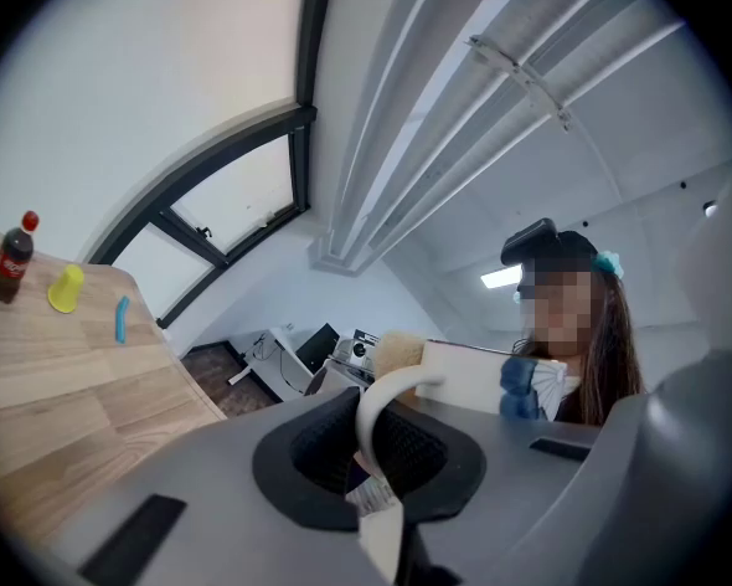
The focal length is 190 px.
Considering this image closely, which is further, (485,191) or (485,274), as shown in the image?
(485,274)

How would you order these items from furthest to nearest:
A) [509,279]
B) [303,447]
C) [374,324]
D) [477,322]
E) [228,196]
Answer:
[477,322]
[374,324]
[509,279]
[228,196]
[303,447]

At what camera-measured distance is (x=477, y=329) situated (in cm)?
359.6

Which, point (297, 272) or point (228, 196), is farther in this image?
point (297, 272)

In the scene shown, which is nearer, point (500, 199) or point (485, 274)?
point (500, 199)

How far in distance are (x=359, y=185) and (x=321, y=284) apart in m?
1.594

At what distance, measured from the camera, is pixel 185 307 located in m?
1.112

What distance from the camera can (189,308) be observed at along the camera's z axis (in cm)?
112.4

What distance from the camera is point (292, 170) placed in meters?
1.095

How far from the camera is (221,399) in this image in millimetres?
1144

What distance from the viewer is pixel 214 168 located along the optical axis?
61.1 centimetres

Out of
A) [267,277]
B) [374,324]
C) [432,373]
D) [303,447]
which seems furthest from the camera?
[374,324]

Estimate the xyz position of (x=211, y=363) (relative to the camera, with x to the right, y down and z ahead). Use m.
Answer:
(-1.445, 0.653, 1.397)

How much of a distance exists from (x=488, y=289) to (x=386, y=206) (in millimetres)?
2411

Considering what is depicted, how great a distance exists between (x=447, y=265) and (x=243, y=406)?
3.416m

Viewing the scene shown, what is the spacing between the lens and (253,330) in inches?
82.36

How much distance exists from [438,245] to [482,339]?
2224 mm

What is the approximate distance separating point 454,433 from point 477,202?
2626 mm

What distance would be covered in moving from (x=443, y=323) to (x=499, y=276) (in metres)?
1.475

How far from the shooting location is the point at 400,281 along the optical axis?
318.7 centimetres

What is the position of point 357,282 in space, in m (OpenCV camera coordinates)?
(-0.122, -0.161, 2.856)

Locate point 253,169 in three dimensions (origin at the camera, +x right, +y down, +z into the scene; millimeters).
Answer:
(-634, -713, 871)

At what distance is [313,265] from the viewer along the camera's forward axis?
8.555 feet
